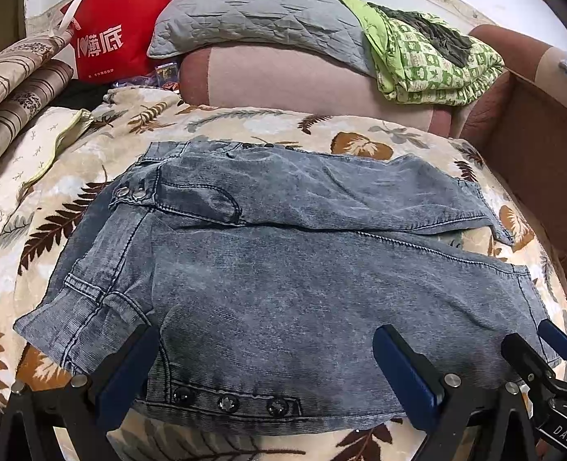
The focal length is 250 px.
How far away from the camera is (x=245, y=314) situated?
0.601 ft

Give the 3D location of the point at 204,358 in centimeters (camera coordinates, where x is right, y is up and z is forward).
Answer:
(-5.3, -8.6, 14.8)

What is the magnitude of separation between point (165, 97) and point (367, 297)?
64.2 centimetres

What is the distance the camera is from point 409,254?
262 millimetres

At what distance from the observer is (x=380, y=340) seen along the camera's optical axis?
0.336ft

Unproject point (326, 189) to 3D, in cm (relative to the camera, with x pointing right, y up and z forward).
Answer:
(5.2, 5.0, 29.9)

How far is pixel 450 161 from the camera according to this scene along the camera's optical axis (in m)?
0.487

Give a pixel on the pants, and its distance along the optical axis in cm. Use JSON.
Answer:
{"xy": [286, 284], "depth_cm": 21.4}

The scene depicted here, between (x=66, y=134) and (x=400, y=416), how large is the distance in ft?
2.261

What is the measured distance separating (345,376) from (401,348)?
9.5 cm

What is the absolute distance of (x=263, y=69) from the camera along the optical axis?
545 mm

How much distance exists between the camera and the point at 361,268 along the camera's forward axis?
241mm

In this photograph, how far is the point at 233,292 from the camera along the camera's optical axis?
0.196 meters

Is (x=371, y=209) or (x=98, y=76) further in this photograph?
(x=98, y=76)

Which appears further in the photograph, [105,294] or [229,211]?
[229,211]

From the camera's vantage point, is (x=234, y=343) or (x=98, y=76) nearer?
(x=234, y=343)

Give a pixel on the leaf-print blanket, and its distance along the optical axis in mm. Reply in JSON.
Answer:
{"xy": [200, 457], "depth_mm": 112}

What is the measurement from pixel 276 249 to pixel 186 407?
6.34 inches

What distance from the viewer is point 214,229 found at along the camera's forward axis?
24.5 cm
